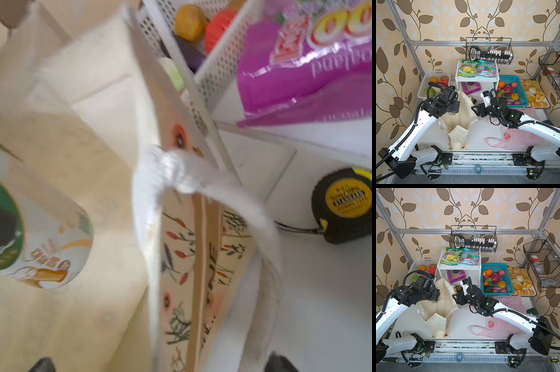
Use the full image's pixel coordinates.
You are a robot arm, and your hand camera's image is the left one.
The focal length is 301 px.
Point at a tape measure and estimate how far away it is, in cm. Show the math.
Position in the image: (356, 205)
Edges: (327, 175), (348, 241)
Span in pixels = sqrt((348 - 327)**2 + (241 - 175)**2) = 69 px
Actual span ~ 6.9 cm
Distance from the camera = focal length * actual span / span in pixels = 301 * 6.9 / 69 = 30.1 cm
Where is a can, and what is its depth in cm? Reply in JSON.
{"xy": [37, 229], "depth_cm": 18.5}
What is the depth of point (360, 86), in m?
0.162
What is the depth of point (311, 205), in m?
0.358
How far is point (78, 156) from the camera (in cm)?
29.6
